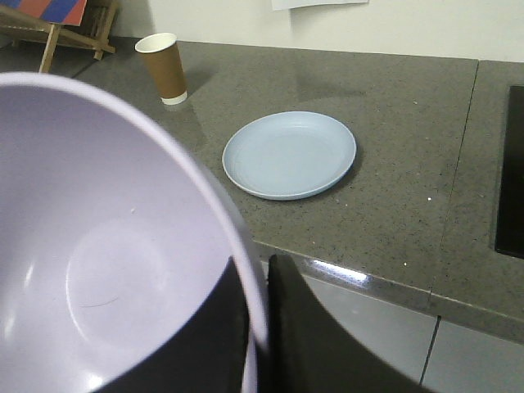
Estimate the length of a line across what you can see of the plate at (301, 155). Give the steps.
Actual span ≈ 22.0 cm
Edges: (223, 155), (354, 155)
Apparent span = 354 - 223 = 131 px
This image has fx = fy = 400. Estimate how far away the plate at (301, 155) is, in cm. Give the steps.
Distance from the camera = focal length × actual span / apparent span = 400 × 22.0 / 131 = 67.2 cm
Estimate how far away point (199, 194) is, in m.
0.13
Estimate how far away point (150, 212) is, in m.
0.15
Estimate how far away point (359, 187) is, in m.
0.63
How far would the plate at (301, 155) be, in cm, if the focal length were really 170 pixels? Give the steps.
Distance from the camera = focal length × actual span / apparent span = 170 × 22.0 / 131 = 28.5 cm
